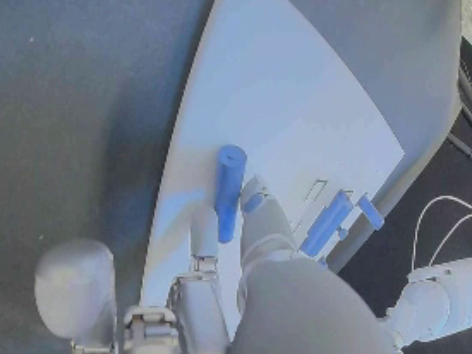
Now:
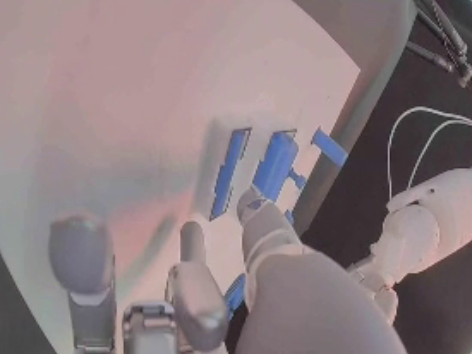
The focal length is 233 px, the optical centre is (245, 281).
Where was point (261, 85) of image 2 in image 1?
[338, 152]
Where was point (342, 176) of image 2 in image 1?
[374, 239]
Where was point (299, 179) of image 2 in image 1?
[342, 231]
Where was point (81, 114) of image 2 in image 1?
[248, 130]
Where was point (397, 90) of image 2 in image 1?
[432, 176]
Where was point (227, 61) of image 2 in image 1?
[325, 131]
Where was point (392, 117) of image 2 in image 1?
[423, 200]
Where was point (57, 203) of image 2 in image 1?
[210, 178]
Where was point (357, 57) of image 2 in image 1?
[403, 141]
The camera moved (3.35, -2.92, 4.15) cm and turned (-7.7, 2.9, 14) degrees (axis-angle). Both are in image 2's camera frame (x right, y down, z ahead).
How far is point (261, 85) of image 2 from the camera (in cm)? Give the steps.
In image 1: (338, 152)
Lens distortion: too large to triangulate
Depth by eye ≈ 12.4 cm
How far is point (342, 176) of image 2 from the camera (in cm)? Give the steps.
In image 1: (374, 239)
Lens distortion: too large to triangulate
Depth by eye ≈ 73.2 cm
